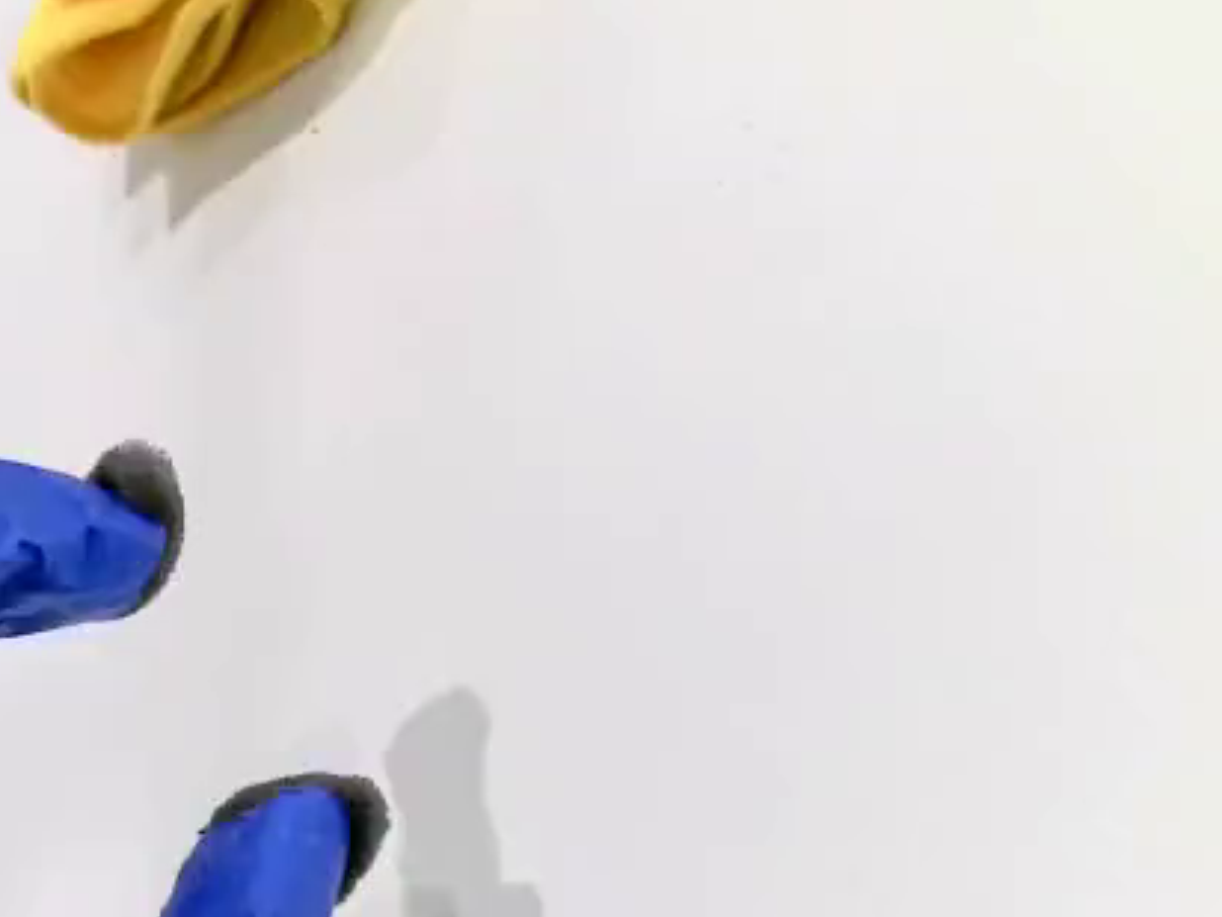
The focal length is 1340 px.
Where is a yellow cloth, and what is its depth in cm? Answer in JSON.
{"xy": [146, 40], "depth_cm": 24.7}
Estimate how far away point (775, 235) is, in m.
0.164
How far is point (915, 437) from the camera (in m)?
0.147
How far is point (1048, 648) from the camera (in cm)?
13.4
